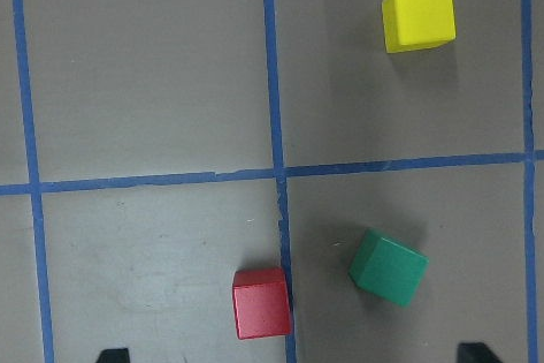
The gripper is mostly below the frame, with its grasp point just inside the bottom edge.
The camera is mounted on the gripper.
Along the tool axis, the red block at (259,289) sits beyond the tool tip by 304 mm.
The lateral shift required before the jaws line up with the red block at (259,289) is 5 mm to the left.
